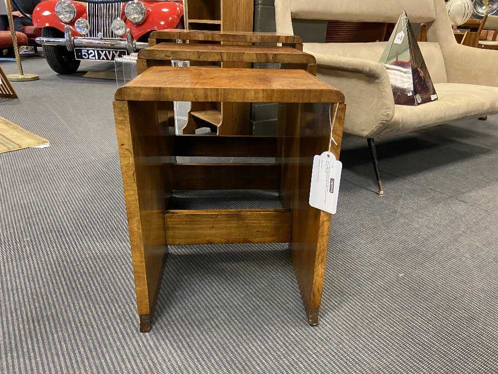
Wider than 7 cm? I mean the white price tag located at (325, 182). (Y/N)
N
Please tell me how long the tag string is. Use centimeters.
8.8
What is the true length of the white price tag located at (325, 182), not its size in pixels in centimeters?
10.2
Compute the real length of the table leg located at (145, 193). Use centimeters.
41.6
